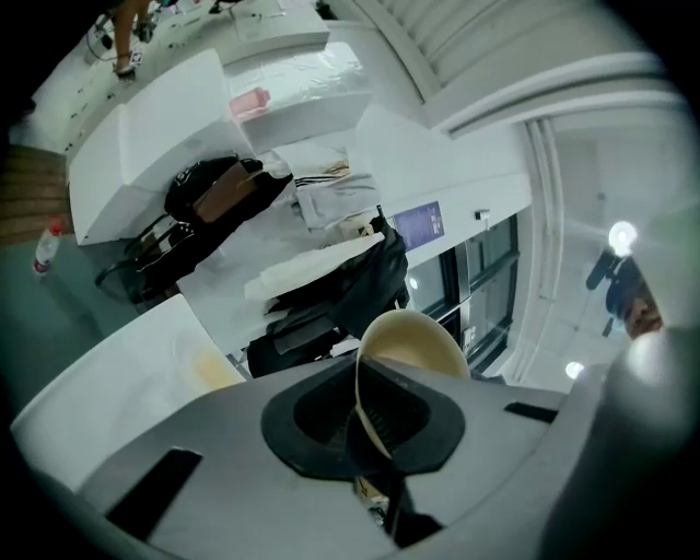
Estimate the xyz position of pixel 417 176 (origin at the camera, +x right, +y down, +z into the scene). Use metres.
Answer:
(0.480, -0.757, 1.083)

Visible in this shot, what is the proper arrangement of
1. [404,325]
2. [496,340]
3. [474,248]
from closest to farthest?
[404,325], [474,248], [496,340]

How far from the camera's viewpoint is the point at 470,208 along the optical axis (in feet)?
4.377

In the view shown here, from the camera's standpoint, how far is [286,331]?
0.734 metres

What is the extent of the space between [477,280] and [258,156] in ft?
9.748

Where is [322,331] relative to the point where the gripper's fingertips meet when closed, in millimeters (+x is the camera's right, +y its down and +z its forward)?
(-158, 211, 658)

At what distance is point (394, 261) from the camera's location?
819mm

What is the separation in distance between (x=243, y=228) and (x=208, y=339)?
0.788m

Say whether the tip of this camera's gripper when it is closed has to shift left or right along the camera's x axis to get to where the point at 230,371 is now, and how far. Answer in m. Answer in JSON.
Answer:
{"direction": "left", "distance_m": 0.271}

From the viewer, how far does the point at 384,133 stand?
93.2cm

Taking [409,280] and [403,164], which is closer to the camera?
[403,164]

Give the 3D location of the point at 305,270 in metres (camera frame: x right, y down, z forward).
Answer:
(-0.183, -0.025, 0.622)

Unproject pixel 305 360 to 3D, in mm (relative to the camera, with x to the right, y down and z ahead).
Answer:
(-252, 442, 803)

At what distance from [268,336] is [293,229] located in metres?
0.622

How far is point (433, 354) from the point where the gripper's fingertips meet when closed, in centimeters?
6.9

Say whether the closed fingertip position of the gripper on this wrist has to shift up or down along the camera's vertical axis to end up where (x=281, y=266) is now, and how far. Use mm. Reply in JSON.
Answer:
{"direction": "up", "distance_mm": 95}

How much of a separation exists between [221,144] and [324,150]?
1.445ft

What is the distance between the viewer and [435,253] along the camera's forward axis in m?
1.299

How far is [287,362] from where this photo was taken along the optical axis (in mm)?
744

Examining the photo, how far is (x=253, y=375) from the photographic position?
2.399 feet

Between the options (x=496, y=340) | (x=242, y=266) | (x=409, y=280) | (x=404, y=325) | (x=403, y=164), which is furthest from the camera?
(x=496, y=340)

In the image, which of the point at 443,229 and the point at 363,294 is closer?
the point at 363,294

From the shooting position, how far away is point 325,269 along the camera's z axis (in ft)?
2.173

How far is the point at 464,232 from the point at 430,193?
1.809 feet

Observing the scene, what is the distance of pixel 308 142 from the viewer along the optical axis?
818 millimetres

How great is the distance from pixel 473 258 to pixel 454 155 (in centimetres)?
154.4

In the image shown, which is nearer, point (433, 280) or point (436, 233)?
point (436, 233)
